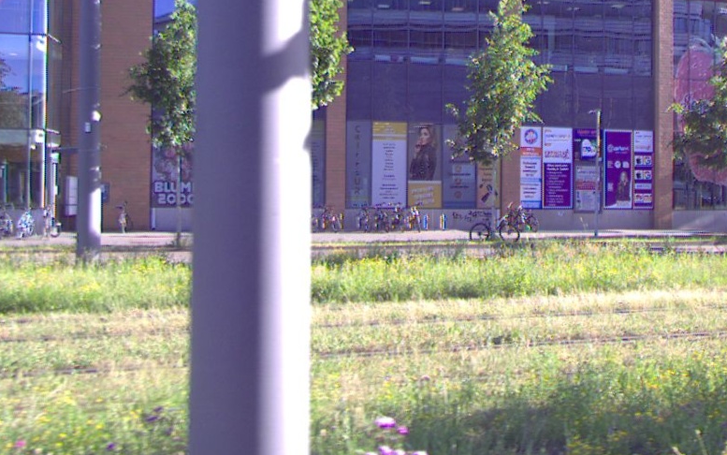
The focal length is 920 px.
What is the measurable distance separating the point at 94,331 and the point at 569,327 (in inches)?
201

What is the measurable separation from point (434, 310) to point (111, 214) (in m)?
26.8

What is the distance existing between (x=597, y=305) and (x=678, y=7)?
3894 centimetres

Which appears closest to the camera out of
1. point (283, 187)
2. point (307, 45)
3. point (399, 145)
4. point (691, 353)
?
point (283, 187)

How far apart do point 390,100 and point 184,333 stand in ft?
94.8

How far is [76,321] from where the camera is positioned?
415 inches

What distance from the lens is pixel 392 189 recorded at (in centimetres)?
3829

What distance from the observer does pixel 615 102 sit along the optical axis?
40.7 metres

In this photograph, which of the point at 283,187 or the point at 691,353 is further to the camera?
the point at 691,353

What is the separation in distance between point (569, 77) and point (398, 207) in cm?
1034

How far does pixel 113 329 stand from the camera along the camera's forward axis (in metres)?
10.2

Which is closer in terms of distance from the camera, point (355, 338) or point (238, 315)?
point (355, 338)

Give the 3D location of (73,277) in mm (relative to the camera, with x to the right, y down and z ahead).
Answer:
(-4186, 682, 13806)

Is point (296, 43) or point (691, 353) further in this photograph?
point (691, 353)

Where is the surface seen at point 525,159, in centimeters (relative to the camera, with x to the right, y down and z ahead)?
(709, -285, 3955)

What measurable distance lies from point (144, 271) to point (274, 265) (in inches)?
473

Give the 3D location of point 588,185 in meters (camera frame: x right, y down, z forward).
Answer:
(10.09, -1.79, 40.44)

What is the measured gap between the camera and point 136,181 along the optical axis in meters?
36.4

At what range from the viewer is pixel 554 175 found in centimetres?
3997

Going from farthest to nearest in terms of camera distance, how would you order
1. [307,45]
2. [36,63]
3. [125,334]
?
[36,63]
[125,334]
[307,45]

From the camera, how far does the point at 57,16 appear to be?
113ft

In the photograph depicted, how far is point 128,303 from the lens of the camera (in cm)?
1231

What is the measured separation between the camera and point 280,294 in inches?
112
